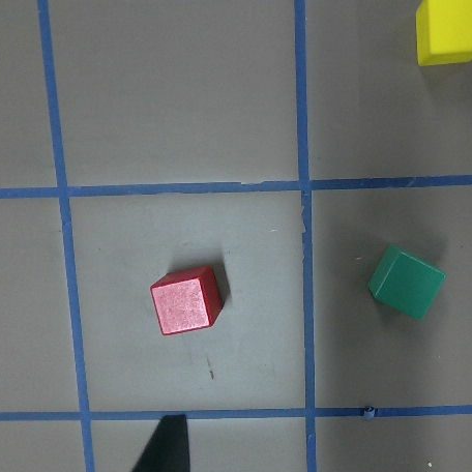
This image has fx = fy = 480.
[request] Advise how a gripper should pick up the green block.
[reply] Turn the jaws to line up with two opposite flat sides, then squeeze gently and lift.
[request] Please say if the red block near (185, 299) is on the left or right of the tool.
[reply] left
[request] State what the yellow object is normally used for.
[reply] It looks like a simple block, normally used for stacking, building or sorting.
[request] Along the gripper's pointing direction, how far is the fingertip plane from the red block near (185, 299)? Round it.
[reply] roughly 28 centimetres
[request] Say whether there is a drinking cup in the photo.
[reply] No, there's no cup.
